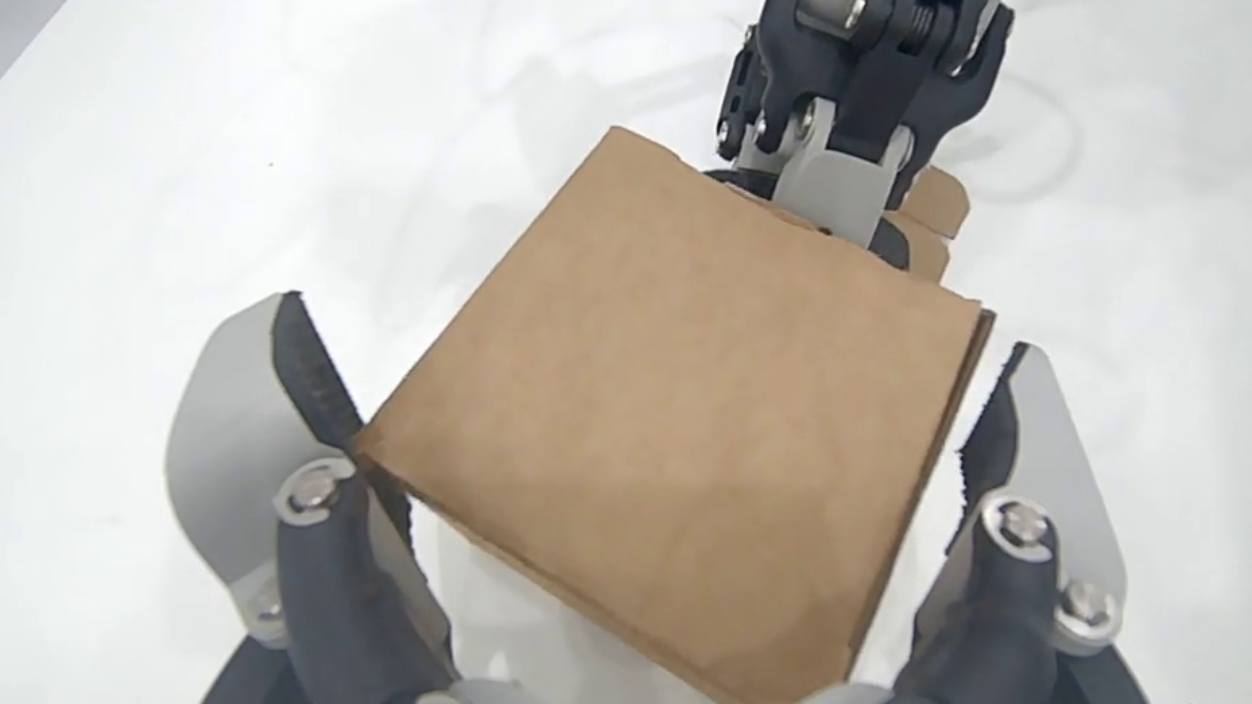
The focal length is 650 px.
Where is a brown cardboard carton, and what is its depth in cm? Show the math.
Location: (687, 406)
Opposite edges: (493, 272), (900, 537)
Span in pixels = sqrt((900 - 493)^2 + (537 - 272)^2) = 486 px
Real span: about 8.1 cm
Distance from the camera = focal length * real span / span in pixels = 650 * 8.1 / 486 = 10.8 cm
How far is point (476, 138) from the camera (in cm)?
23.5
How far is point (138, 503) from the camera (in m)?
0.17
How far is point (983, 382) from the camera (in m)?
0.20
